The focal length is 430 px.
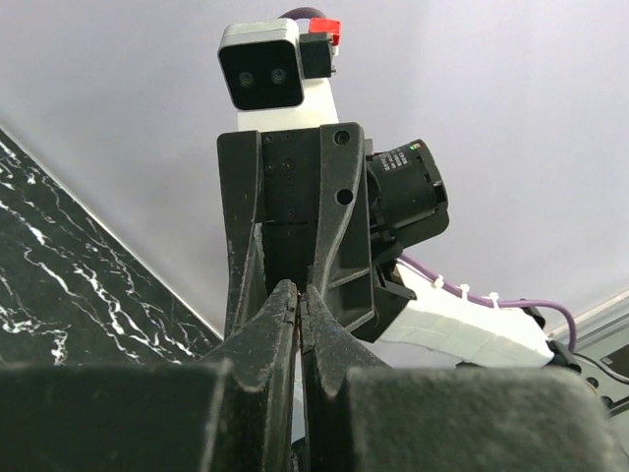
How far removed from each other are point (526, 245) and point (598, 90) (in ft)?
0.832

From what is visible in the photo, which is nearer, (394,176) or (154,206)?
(394,176)

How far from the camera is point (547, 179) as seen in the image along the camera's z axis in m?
0.665

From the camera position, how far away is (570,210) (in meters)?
0.690

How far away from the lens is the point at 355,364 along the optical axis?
79 millimetres

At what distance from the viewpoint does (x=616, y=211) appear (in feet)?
2.268

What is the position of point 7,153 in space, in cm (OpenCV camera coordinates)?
(-44.0, -11.8, 59.3)

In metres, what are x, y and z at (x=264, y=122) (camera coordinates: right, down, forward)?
(-0.029, -0.065, 0.245)

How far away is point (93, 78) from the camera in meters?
0.623

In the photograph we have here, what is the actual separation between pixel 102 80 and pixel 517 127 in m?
0.616

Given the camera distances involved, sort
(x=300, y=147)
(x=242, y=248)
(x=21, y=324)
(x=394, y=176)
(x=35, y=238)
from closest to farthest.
1. (x=242, y=248)
2. (x=300, y=147)
3. (x=394, y=176)
4. (x=21, y=324)
5. (x=35, y=238)

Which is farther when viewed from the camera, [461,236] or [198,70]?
[461,236]

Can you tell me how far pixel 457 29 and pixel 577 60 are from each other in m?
0.171

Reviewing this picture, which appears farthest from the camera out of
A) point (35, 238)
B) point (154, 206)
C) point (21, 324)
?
point (154, 206)

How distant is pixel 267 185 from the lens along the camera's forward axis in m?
0.231

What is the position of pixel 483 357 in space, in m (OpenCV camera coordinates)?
(0.164, 0.118, 0.414)

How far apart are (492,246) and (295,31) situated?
60.2 centimetres

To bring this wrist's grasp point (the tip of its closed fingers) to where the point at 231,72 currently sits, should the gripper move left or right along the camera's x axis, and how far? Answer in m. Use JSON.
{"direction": "left", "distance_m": 0.039}

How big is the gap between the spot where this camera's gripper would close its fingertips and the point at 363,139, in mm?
100

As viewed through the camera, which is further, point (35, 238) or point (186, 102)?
point (186, 102)

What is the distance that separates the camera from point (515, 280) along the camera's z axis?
755mm

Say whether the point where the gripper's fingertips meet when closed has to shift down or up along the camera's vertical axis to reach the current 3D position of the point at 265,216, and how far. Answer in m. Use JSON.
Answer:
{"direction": "up", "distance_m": 0.030}

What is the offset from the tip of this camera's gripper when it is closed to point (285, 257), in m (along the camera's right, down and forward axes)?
(-0.010, -0.008, 0.081)

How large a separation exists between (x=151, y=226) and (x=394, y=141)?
42.5 centimetres

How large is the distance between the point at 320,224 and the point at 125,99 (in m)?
0.562

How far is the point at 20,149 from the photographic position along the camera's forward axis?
0.617 meters

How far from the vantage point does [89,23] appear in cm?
59.3
